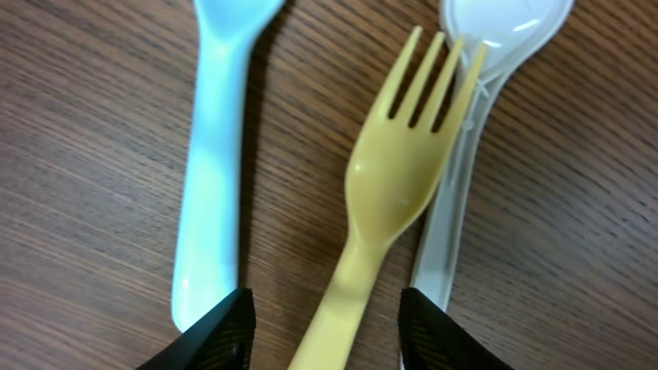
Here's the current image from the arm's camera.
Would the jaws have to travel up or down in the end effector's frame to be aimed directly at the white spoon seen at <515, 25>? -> Up
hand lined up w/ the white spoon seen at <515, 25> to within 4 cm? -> Nope
